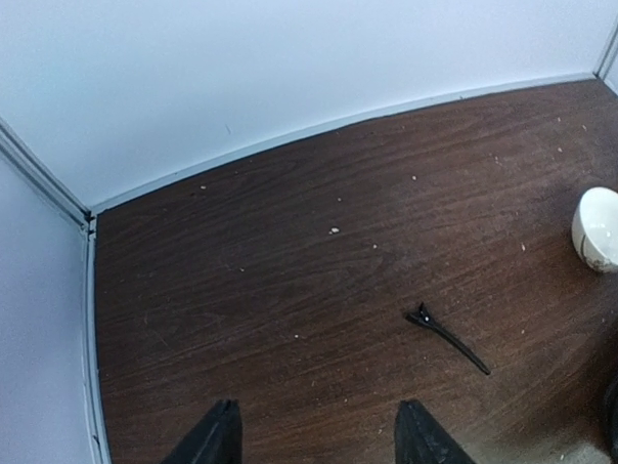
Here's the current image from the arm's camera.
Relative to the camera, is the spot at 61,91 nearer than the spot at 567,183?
yep
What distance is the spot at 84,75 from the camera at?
35.6 cm
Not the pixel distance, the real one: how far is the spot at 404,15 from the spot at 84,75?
44.9 cm
